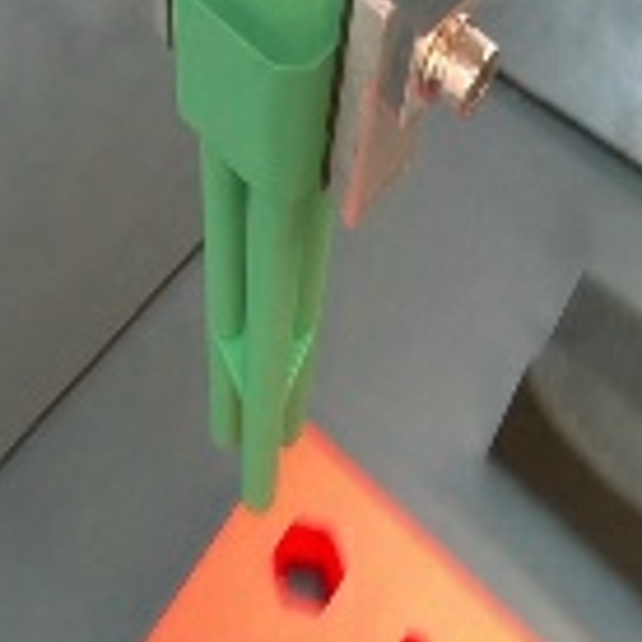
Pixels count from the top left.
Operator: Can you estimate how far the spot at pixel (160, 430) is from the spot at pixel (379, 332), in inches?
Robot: 5.9 inches
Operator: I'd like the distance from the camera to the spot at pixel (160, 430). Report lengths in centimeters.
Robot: 44.4 centimeters
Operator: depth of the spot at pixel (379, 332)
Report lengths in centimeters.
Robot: 48.9 centimeters
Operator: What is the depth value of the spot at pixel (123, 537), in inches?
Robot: 16.3 inches
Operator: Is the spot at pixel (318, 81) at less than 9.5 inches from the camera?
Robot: Yep
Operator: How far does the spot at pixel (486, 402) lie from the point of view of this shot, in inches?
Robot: 18.7 inches
